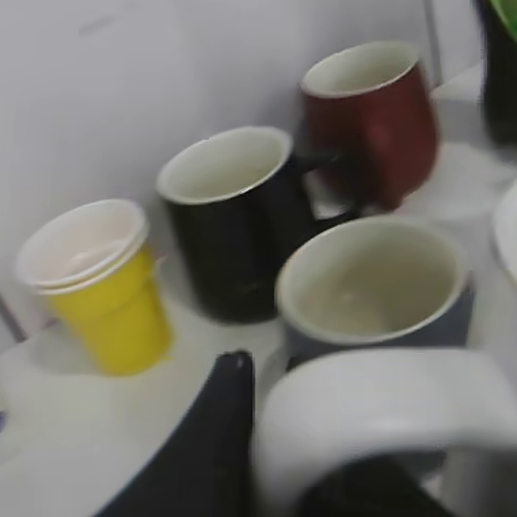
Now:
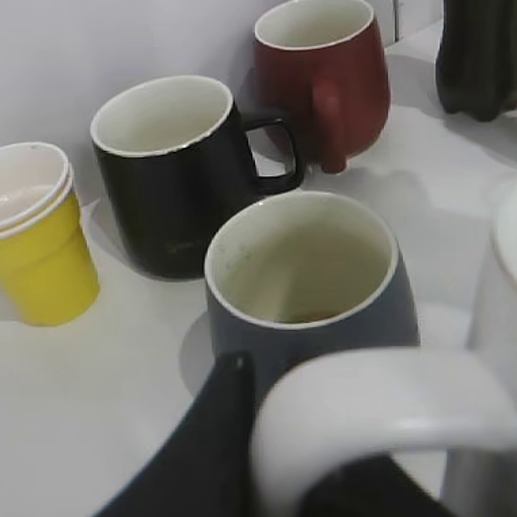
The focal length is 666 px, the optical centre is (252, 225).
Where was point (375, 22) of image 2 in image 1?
[419, 62]
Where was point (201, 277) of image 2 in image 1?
[271, 316]
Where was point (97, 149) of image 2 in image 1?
[164, 202]
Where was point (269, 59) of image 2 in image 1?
[319, 107]
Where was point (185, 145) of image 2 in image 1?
[247, 189]
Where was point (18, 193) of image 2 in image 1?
[93, 249]
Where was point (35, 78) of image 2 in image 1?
[103, 144]
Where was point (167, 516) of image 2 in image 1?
on the gripper
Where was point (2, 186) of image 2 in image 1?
[78, 243]
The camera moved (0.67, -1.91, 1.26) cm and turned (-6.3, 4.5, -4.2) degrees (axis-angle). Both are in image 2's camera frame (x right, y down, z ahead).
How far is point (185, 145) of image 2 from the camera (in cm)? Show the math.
Match in image 1: (247, 189)
Lens distortion: small
Corrected for the turn = (247, 189) rotated by (6.3, -4.5, 4.2) degrees = (200, 112)
Parallax in y = 112 - 145 = -33 px
Pixels from centre = 112 - 225 = -113 px
Depth = (focal length · move down - pixels from centre · move ahead) / parallax = (666 · (-1.91) - (-113) · 1.26) / (-33) = (-1272.06 - (-142.38)) / (-33) = -1129.68 / (-33) = 34.2 cm
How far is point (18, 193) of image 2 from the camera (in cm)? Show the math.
Match in image 1: (93, 249)
Lens distortion: small
Corrected for the turn = (93, 249) rotated by (6.3, -4.5, 4.2) degrees = (37, 161)
Parallax in y = 161 - 193 = -32 px
Pixels from centre = 161 - 225 = -64 px
Depth = (focal length · move down - pixels from centre · move ahead) / parallax = (666 · (-1.91) - (-64) · 1.26) / (-32) = (-1272.06 - (-80.64)) / (-32) = -1191.42 / (-32) = 37.2 cm
